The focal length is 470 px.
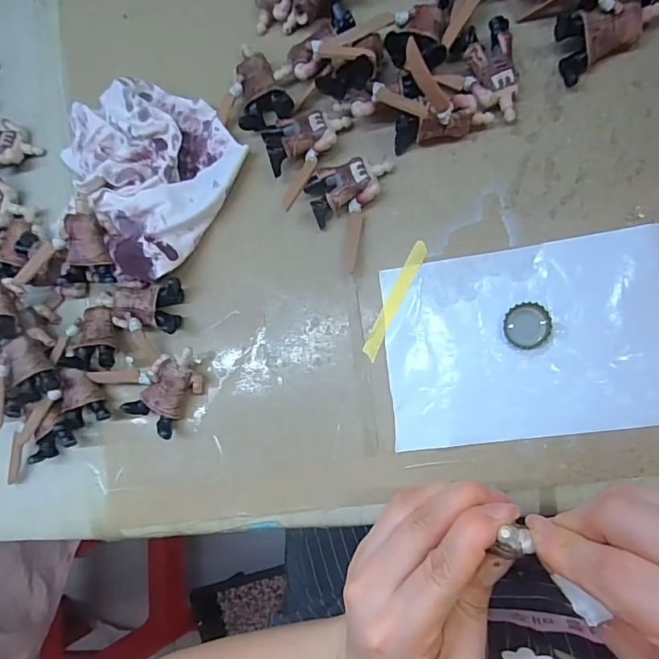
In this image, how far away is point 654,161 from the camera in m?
0.282

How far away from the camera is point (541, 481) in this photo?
0.278m

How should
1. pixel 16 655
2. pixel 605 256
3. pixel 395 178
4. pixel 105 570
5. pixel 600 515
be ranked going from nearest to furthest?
pixel 600 515 < pixel 605 256 < pixel 395 178 < pixel 16 655 < pixel 105 570

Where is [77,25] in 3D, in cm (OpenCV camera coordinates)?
(-18.9, -22.8, 39.7)

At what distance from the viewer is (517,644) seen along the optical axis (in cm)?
25.3

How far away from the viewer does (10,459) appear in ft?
1.189

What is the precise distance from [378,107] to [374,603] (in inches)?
11.24

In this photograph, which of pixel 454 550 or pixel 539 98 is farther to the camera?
pixel 539 98

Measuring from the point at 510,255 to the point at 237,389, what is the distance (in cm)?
20.4

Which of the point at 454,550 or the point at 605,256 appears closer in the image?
the point at 454,550

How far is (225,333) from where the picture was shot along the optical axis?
0.341 metres

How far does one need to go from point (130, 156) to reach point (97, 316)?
0.115m

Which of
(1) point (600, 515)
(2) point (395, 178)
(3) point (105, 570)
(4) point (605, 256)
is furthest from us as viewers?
(3) point (105, 570)

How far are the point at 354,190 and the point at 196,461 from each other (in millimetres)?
216

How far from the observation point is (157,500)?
0.337 meters

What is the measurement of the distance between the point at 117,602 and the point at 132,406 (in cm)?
113.8

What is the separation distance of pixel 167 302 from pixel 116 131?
12.8cm

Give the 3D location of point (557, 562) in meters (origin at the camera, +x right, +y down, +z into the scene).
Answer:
(0.090, 0.093, 0.172)

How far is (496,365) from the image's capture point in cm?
29.2

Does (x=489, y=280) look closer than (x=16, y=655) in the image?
Yes

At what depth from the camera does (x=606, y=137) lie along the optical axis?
29.0 centimetres

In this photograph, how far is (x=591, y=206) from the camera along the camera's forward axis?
0.288m

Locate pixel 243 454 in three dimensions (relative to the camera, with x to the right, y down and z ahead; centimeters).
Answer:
(-6.0, 8.9, 33.0)
